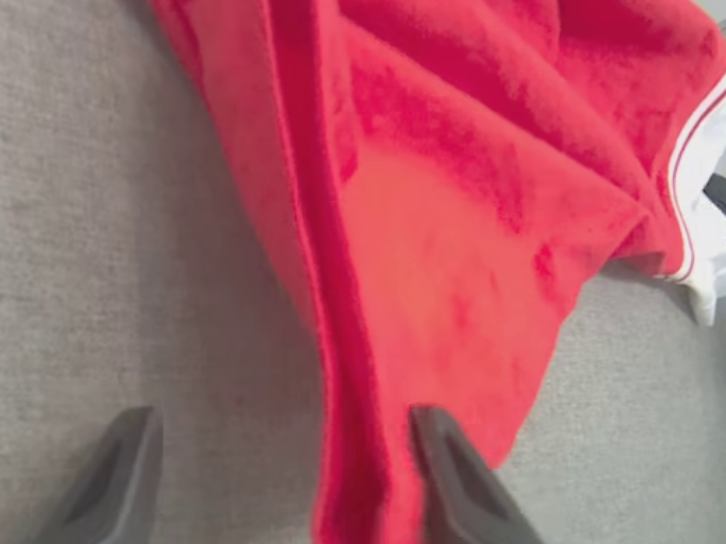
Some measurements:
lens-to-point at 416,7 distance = 0.179 meters
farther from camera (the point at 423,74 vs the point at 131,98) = The point at 423,74
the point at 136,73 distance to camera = 0.139 meters
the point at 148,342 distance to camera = 0.121 meters
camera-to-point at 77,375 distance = 0.108 meters
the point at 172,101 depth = 0.144 meters
